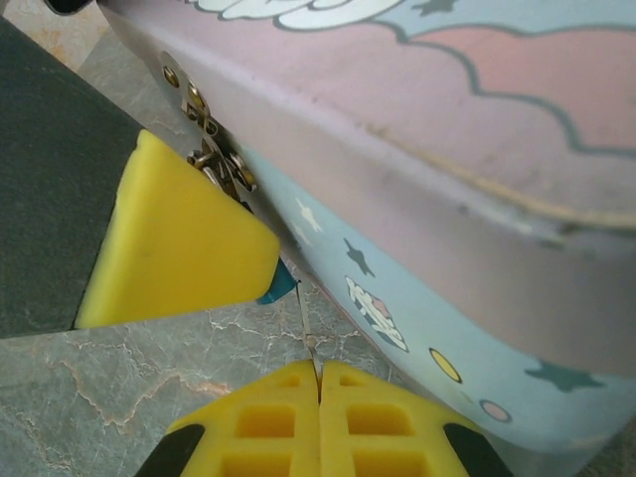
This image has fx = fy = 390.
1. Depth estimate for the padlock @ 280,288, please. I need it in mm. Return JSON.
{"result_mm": 95}
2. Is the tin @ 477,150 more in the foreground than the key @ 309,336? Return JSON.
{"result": true}
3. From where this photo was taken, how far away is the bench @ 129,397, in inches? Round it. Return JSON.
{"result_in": 8}
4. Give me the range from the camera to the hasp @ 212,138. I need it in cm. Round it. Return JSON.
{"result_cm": 9}
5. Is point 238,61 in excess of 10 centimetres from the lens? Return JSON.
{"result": false}
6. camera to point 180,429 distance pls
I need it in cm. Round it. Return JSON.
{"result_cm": 6}
